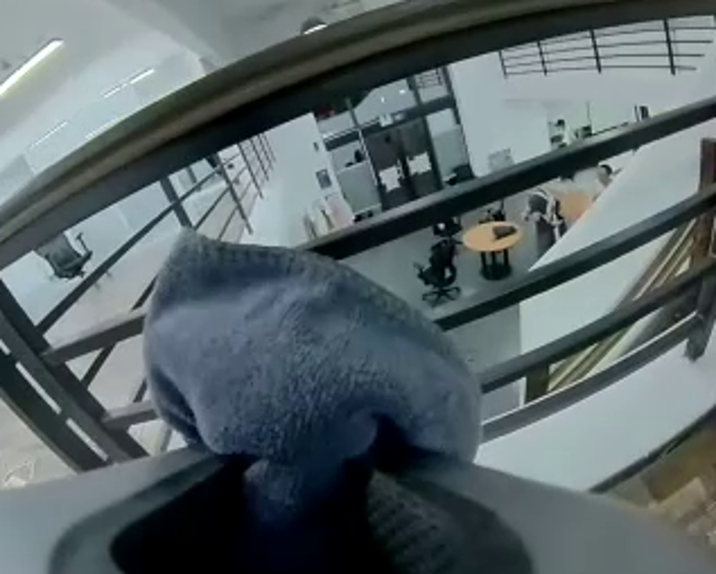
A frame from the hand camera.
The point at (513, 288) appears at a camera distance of 58.6 centimetres.
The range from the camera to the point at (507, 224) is 611.4 centimetres.
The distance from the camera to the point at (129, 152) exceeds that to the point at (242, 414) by 25.0 centimetres.
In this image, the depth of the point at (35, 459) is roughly 136.9 centimetres.
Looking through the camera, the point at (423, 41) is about 36.4 centimetres away.
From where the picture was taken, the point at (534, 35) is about 39.4 centimetres away.
